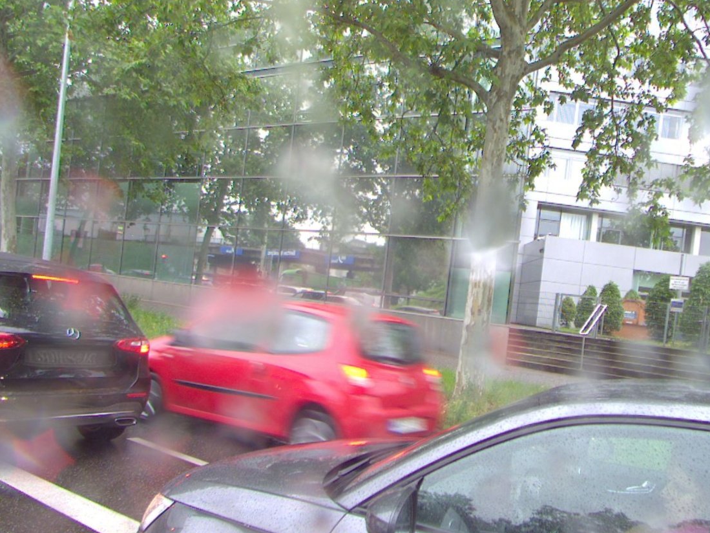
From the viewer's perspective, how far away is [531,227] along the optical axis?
140ft

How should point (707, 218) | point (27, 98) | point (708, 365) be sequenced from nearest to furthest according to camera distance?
point (708, 365) → point (27, 98) → point (707, 218)

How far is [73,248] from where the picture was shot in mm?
52197

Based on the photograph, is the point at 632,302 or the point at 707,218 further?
the point at 707,218

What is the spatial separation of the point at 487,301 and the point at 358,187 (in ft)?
64.4

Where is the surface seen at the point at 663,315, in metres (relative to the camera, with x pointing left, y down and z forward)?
(-11.21, 1.66, 21.93)

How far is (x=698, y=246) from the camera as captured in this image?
42.5 metres

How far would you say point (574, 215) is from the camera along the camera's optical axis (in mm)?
44064

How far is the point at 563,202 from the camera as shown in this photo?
42.6 metres

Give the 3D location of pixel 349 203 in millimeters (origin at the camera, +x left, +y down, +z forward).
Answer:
(188, -2849, 30726)

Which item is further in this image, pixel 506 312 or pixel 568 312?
pixel 568 312

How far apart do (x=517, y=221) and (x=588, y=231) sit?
90.7 feet

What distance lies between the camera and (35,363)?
16.3ft

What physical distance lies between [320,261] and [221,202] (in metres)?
20.6

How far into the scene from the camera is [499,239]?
959cm

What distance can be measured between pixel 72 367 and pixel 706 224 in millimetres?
45716

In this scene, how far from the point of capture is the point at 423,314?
20.7m

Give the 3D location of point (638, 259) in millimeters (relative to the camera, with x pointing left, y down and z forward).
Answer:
(-16875, -483, 36275)

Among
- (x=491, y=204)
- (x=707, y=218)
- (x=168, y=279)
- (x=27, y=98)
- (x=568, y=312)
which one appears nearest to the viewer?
(x=491, y=204)

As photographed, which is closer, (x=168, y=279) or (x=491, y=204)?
(x=491, y=204)

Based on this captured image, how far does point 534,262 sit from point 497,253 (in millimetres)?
30679

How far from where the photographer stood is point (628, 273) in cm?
3622

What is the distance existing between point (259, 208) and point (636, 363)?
27.8 meters
